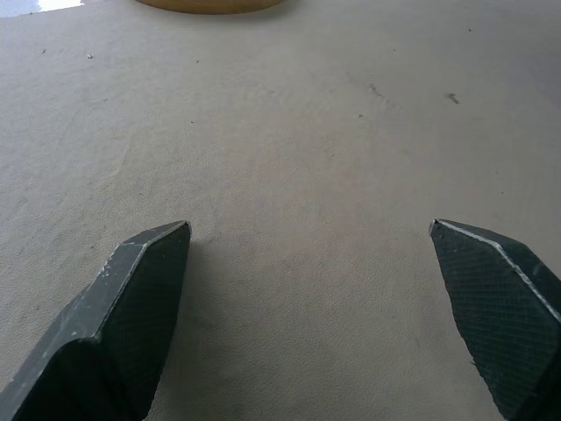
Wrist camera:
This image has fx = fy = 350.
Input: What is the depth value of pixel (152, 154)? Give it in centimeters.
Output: about 12 centimeters
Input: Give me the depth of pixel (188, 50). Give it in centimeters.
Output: about 16 centimeters
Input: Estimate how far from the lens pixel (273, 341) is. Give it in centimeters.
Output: about 9 centimeters
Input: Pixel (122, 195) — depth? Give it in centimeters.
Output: about 11 centimeters
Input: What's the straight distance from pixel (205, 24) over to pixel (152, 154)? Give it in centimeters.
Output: about 10 centimeters
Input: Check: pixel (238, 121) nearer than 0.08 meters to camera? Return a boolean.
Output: false
